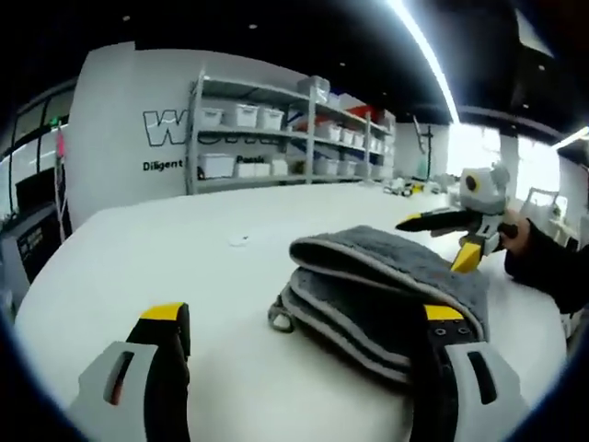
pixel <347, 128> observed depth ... 3.83 m
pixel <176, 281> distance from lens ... 0.20 m
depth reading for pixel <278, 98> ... 2.31 m
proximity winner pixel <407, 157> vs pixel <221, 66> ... Pixel <221, 66>
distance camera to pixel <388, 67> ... 2.32 m
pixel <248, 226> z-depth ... 0.41 m
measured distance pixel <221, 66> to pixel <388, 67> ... 2.70 m
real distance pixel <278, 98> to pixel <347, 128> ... 2.06 m
